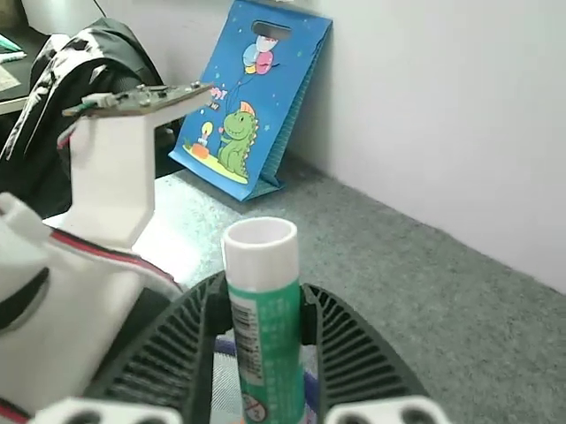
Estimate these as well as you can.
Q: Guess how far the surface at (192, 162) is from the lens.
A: Its depth is about 60.2cm.
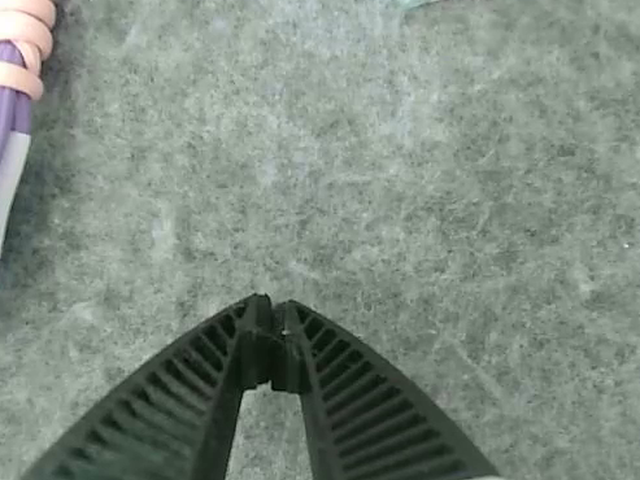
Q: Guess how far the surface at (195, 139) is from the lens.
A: Its depth is about 15.6cm.
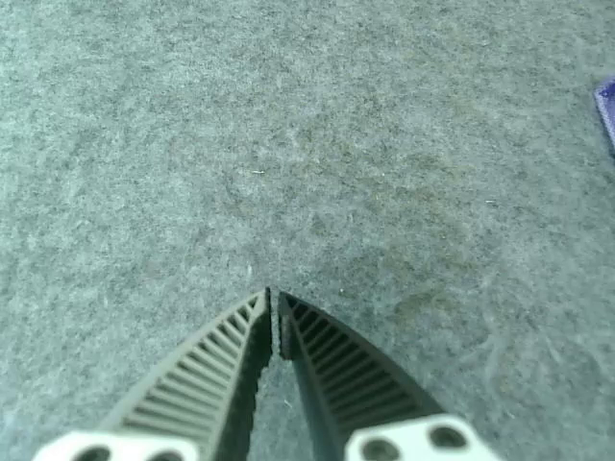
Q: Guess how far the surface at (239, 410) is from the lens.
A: Its depth is about 9.5cm.
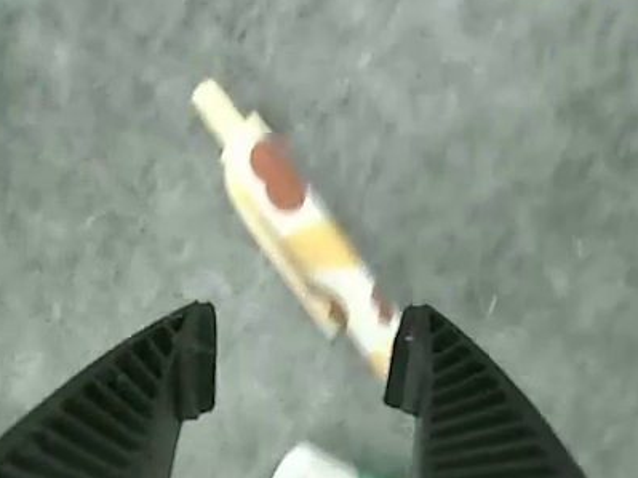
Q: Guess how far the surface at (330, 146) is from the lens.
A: Its depth is about 15.7cm.
